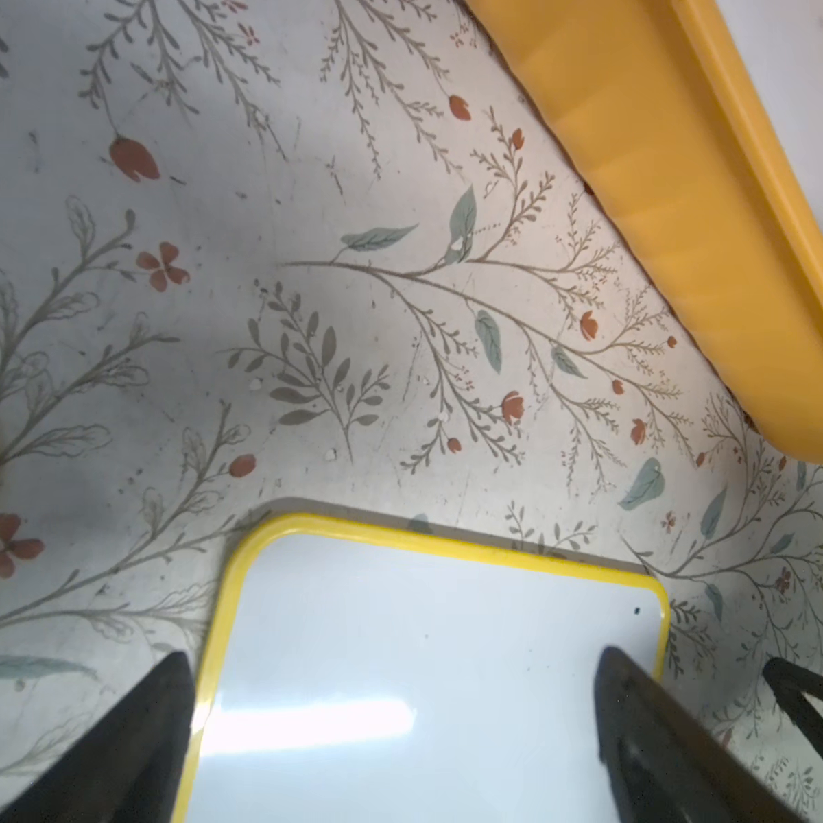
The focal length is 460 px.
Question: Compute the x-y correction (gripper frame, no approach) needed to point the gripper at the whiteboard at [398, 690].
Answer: Right by 0.003 metres; down by 0.068 metres.

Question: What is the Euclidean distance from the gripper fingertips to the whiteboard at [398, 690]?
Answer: Approximately 0.079 metres.

